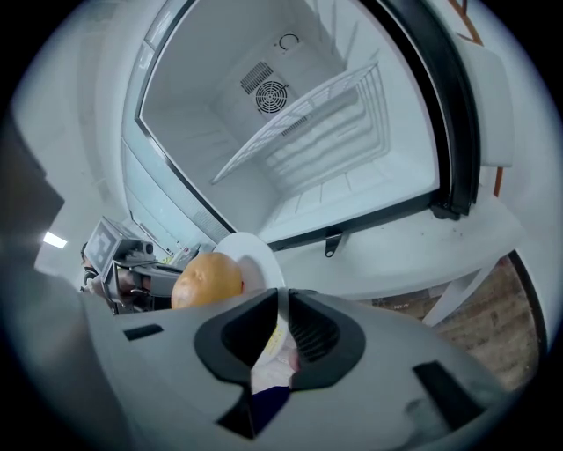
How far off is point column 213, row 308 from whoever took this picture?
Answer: 6.7 centimeters
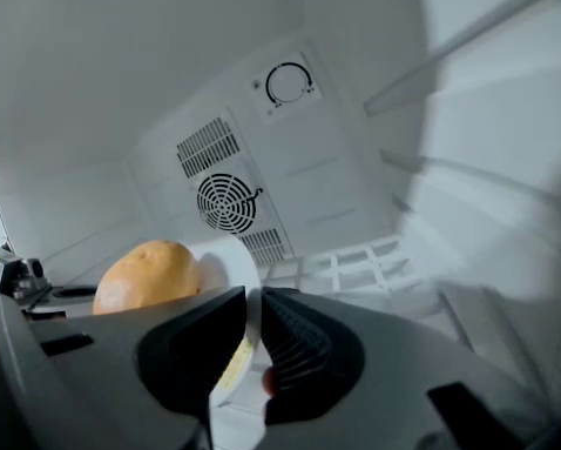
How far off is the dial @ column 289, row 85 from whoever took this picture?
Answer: 14.0 centimeters
